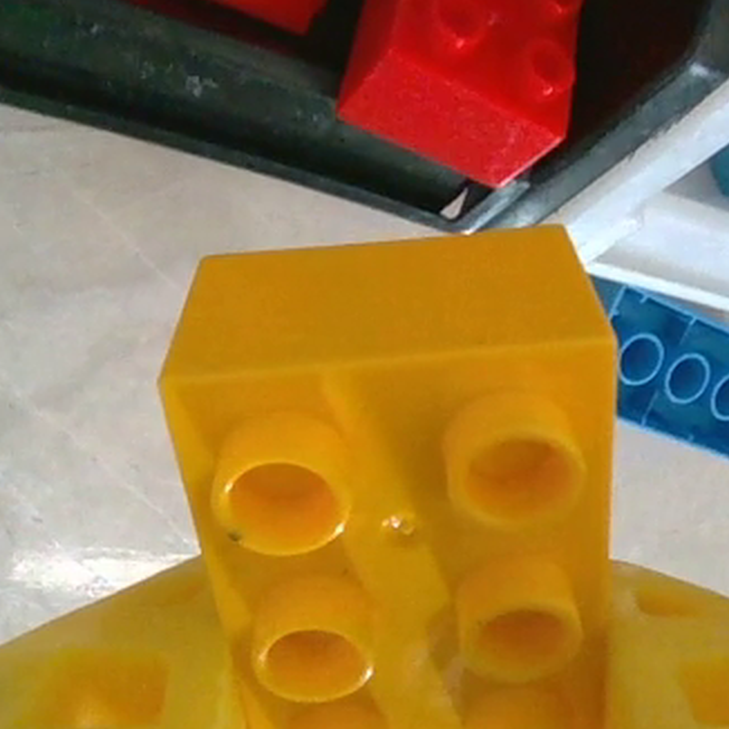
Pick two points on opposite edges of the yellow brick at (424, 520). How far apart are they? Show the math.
True span ≈ 3.2 cm
Edges: (202, 541), (607, 504)
Apparent span = √((607 − 202)² + (541 − 504)²) = 407 px
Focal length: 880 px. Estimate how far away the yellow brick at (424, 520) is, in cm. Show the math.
Depth = focal length × true span ÷ apparent span = 880 × 3.2 ÷ 407 = 6.9 cm
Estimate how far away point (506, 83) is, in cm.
13.1
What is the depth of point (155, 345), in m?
0.188
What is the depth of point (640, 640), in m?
0.072
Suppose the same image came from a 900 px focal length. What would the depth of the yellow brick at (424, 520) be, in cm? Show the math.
Depth = focal length × true span ÷ apparent span = 900 × 3.2 ÷ 407 = 7.1 cm
